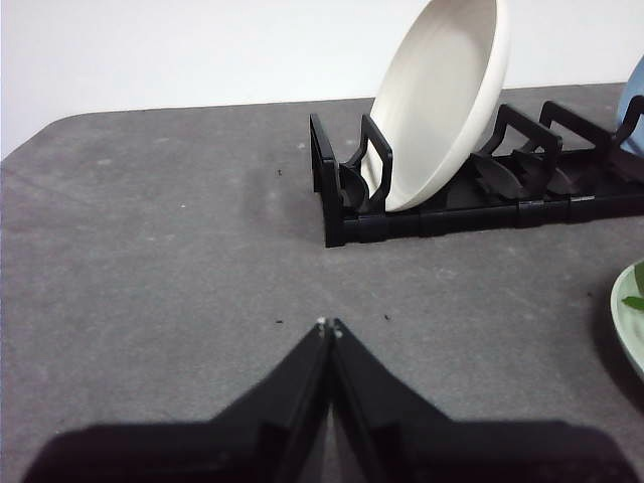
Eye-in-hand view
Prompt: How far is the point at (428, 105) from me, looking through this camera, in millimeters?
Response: Approximately 424 mm.

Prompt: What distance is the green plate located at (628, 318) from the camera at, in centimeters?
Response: Approximately 28.2 cm.

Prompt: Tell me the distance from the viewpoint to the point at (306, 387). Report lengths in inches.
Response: Approximately 3.6 in.

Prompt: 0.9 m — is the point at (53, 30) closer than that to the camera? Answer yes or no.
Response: Yes.

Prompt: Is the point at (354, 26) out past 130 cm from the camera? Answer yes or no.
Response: No.

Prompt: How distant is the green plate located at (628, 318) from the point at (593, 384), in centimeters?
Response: Approximately 5.4 cm.

